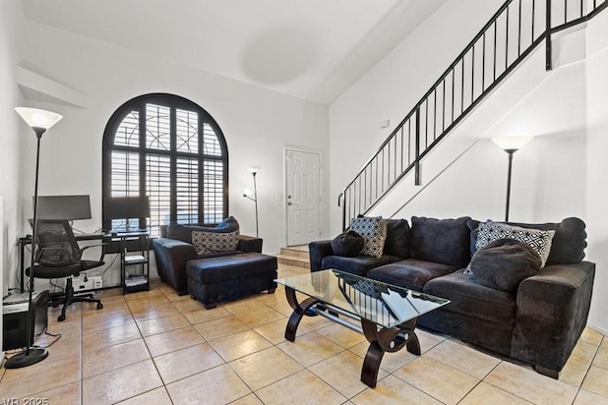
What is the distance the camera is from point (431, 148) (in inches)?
141

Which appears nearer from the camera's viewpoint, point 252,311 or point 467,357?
point 467,357

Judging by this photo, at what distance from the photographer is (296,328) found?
2349 mm

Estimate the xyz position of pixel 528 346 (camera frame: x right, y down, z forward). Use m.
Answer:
(1.49, 0.95, 1.89)

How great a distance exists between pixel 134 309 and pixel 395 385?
2708 mm

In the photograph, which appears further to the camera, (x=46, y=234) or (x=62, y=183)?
(x=62, y=183)

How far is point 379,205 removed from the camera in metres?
4.36

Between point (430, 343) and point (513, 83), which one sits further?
point (513, 83)

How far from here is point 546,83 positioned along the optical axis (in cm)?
292

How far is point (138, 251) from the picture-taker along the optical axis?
420 centimetres

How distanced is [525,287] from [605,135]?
65.3 inches

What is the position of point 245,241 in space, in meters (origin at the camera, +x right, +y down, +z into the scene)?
(-0.82, 0.55, 4.09)

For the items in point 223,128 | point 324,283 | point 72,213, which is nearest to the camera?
point 324,283

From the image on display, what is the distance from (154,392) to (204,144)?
3.86m

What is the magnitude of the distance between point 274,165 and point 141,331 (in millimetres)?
3729

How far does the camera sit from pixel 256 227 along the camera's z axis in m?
5.40

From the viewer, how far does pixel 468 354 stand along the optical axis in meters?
2.10

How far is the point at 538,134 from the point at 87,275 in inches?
211

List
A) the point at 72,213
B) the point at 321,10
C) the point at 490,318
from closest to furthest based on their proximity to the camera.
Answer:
the point at 490,318 → the point at 72,213 → the point at 321,10

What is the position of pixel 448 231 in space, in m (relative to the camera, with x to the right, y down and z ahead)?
(1.57, 0.32, 3.13)

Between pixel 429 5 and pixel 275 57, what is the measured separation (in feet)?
8.39

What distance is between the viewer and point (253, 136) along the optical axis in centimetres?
538

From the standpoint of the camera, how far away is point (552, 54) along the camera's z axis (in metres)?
2.69
